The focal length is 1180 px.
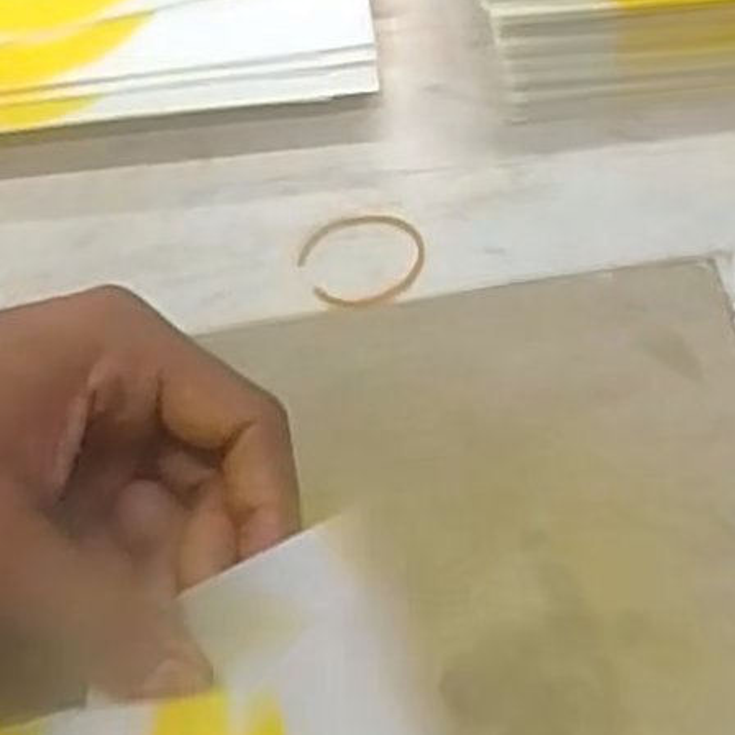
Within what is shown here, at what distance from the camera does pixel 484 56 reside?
406 millimetres

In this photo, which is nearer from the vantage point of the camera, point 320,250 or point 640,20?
point 640,20

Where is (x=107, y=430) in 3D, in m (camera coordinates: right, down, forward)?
(-0.061, 0.014, 0.284)

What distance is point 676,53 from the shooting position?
1.193 feet

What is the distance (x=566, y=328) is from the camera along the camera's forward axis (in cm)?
36.5

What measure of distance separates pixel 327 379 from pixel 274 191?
0.237 feet

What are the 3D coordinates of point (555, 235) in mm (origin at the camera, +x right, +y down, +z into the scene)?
(61, -43, 378)

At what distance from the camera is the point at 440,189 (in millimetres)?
387

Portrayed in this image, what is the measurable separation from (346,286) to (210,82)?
0.079m

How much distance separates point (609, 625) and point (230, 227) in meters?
0.169

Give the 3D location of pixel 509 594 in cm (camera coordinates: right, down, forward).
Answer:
(4.0, 6.2, 33.2)

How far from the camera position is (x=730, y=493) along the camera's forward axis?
0.341 meters

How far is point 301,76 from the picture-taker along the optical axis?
14.78 inches

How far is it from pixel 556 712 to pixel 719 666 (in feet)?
0.152

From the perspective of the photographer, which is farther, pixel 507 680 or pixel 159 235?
pixel 159 235

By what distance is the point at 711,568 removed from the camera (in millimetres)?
334

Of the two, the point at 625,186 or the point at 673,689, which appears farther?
the point at 625,186

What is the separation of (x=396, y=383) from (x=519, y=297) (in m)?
0.050

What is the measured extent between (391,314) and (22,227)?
4.94 inches

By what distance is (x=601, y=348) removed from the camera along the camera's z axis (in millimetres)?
362

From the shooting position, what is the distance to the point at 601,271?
37.3cm
